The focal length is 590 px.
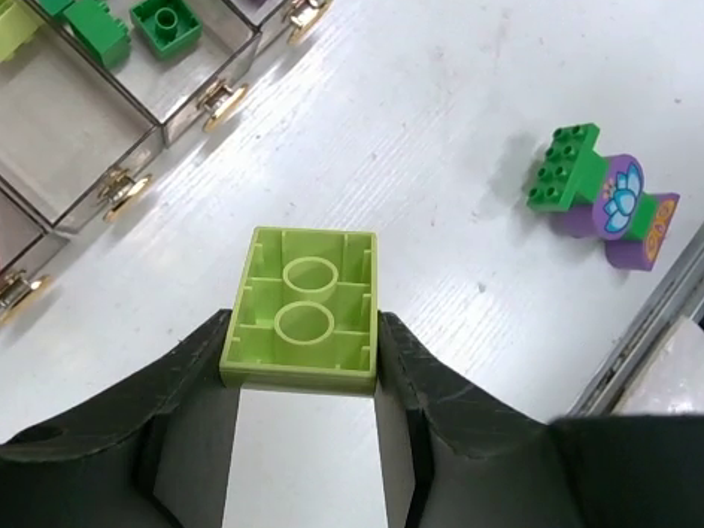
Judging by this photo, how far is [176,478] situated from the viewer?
0.272 ft

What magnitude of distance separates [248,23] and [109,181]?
120 mm

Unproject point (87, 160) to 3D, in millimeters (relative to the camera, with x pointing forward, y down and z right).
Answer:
(360, -65, -167)

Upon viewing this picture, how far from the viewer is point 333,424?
0.40 metres

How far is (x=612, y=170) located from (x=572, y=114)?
6.8 cm

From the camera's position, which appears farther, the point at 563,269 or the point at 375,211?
the point at 563,269

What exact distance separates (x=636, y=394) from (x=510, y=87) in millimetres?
259

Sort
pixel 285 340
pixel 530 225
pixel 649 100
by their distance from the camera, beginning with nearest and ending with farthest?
pixel 285 340
pixel 530 225
pixel 649 100

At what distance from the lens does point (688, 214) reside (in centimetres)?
48.7

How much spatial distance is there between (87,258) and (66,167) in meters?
0.06

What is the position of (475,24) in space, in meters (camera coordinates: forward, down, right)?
(0.437, -0.179, 0.092)

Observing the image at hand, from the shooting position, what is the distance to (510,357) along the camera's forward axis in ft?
1.44

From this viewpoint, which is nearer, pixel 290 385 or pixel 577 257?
pixel 290 385

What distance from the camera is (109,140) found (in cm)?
36.4

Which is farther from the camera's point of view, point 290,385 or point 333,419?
point 333,419

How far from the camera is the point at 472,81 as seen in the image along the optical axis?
43.6 cm

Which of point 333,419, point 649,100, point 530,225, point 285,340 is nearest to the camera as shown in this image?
point 285,340

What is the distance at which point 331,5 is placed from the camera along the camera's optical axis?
0.41 m

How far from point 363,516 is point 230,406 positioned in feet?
1.03

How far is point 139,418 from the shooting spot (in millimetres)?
79

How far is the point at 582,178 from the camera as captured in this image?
40.3 centimetres

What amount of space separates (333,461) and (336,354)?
11.66 inches

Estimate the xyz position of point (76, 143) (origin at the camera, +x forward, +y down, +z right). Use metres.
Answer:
(0.358, -0.076, -0.174)
